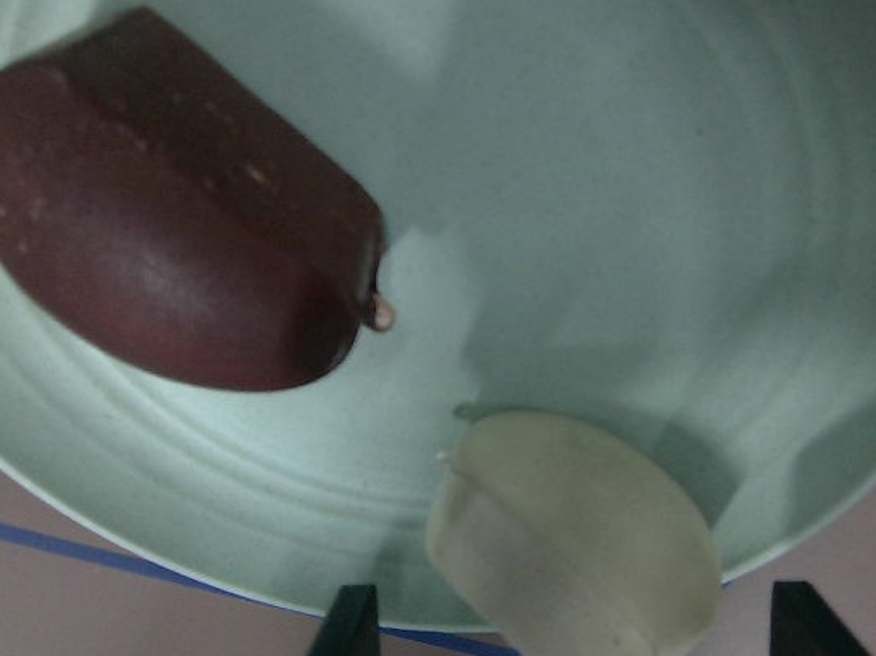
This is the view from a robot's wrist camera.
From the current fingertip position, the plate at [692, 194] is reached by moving 2 cm to the right, 9 cm up and 2 cm back.
